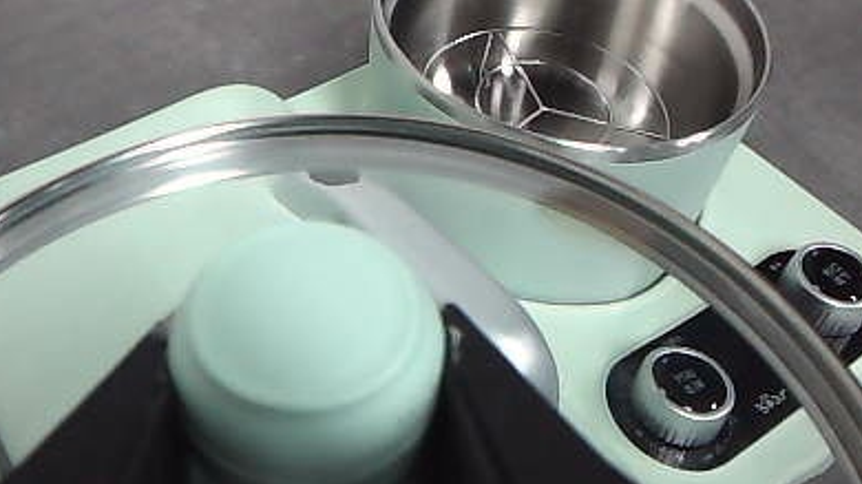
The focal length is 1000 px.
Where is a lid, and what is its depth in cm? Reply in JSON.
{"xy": [93, 436], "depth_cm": 9.1}
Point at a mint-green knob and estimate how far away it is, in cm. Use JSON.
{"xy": [308, 334], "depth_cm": 10.6}
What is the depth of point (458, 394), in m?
0.097
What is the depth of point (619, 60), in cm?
46.1
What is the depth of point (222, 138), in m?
0.189
